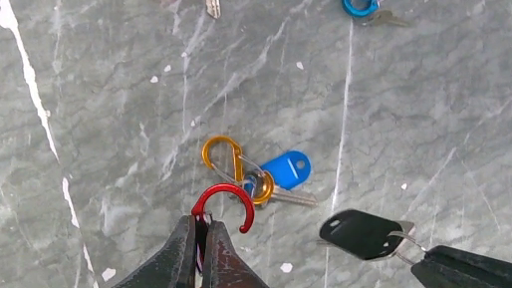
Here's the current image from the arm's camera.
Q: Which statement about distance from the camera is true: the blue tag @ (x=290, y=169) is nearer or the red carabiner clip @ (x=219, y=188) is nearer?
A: the red carabiner clip is nearer
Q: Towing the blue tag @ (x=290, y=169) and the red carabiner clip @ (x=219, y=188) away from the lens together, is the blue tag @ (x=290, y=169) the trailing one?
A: no
